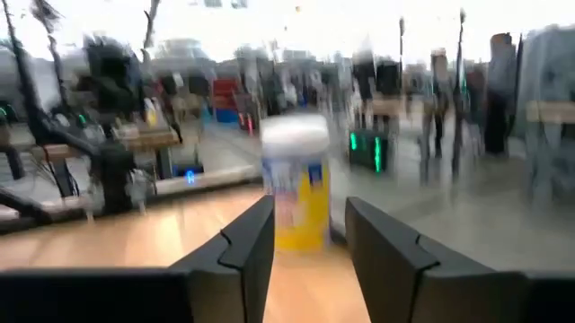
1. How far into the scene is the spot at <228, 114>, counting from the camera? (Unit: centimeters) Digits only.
564.9
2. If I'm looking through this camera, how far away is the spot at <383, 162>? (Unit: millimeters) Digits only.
3808
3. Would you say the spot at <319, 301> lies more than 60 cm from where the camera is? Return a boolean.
false
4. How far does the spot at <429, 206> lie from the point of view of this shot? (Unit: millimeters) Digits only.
2735
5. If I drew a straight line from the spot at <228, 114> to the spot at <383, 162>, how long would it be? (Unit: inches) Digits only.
124.2
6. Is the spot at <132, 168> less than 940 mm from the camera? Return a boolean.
true
